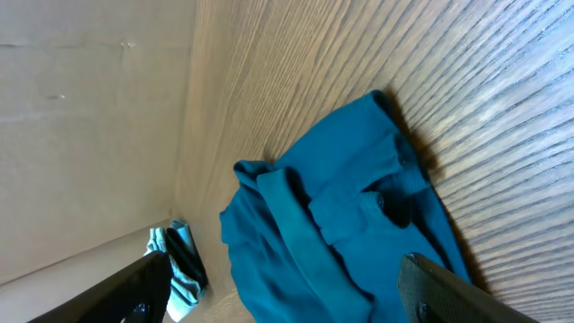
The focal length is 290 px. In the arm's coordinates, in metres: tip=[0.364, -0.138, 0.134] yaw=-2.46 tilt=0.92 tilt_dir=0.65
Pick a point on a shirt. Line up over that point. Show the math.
Shirt: pixel (341, 215)
Where the gripper would land: (476, 160)
Error right in the picture ≈ -0.080 m
Error up in the picture ≈ -0.073 m
Picture right, in the arm's axes = (cos(yaw), sin(yaw)) = (cos(-2.46), sin(-2.46)) = (-0.777, -0.630)
Picture up, in the arm's axes = (-sin(yaw), cos(yaw)) = (0.630, -0.777)
Move = error right × picture right + error up × picture up = -0.080 × (-0.777, -0.630) + (-0.073) × (0.630, -0.777) = (0.016, 0.107) m
Target = tip + move = (0.364, -0.138) + (0.016, 0.107) = (0.380, -0.031) m
Length of the move = √(0.016² + 0.107²) = 0.108 m
Lined up to begin with (within 0.02 m)? 0.108 ≥ 0.02, so no
